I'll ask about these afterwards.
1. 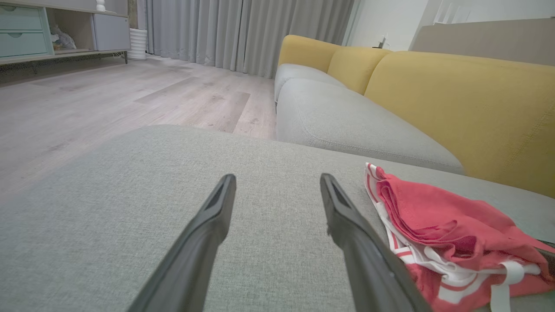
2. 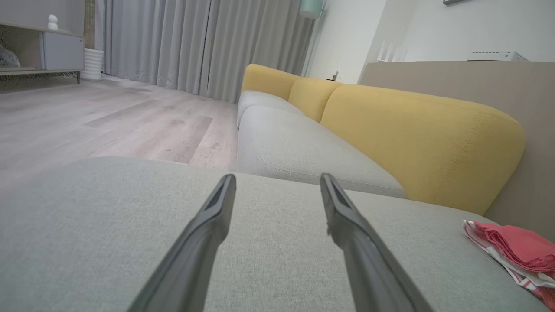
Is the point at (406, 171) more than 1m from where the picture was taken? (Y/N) N
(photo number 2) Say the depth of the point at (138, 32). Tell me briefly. Measured from the camera, the point at (138, 32) is 2.947m away.
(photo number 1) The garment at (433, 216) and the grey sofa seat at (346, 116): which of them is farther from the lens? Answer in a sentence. Checking the garment at (433, 216) against the grey sofa seat at (346, 116), the farther from the camera turns out to be the grey sofa seat.
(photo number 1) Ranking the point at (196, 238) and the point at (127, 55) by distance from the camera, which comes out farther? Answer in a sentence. Given the point at (196, 238) and the point at (127, 55), the farther one from the lens is the point at (127, 55).
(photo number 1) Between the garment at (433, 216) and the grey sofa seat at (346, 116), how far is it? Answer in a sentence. The distance of the grey sofa seat at (346, 116) from the garment at (433, 216) is about 0.559m.
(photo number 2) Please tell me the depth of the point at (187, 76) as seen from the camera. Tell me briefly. The point at (187, 76) sits 3.290m from the camera.
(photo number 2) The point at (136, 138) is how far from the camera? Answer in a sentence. Relative to the camera, the point at (136, 138) sits at a depth of 1.321m.
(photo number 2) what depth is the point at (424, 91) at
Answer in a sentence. Relative to the camera, the point at (424, 91) sits at a depth of 1.168m.
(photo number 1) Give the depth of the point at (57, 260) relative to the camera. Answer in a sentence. The distance from the camera to the point at (57, 260) is 0.150m.
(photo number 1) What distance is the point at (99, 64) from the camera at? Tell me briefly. The point at (99, 64) sits 2.117m from the camera.
